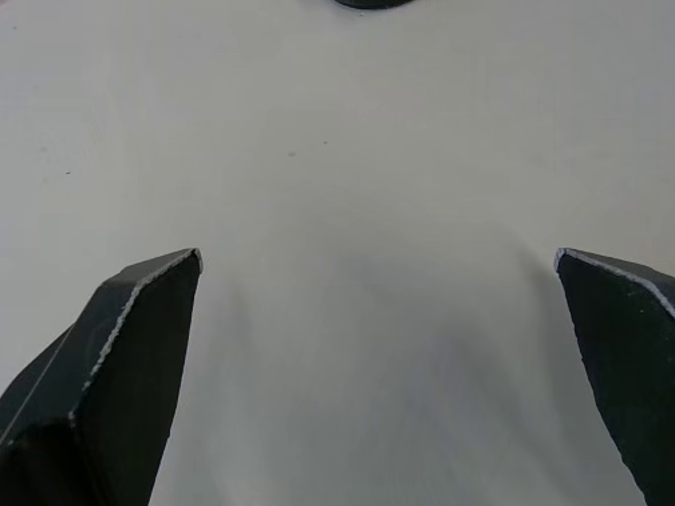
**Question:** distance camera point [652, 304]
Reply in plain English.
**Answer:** 7.2 cm or so.

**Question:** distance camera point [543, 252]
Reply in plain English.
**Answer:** 12.0 cm or so.

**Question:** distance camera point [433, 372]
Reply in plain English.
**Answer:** 11.5 cm or so.

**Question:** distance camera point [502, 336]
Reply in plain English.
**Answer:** 11.4 cm or so.

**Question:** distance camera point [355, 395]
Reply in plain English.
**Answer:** 11.8 cm or so.

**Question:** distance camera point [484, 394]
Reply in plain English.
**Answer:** 11.0 cm or so.

